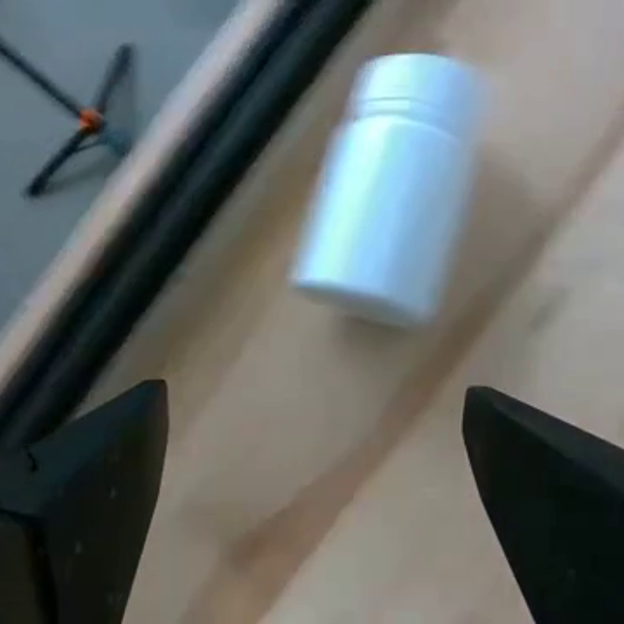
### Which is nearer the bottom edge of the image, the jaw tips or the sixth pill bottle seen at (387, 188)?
the jaw tips

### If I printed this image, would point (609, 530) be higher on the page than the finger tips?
no

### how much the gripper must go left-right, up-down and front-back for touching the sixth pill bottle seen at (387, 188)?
right: 0.019 m, up: 0.037 m and forward: 0.054 m

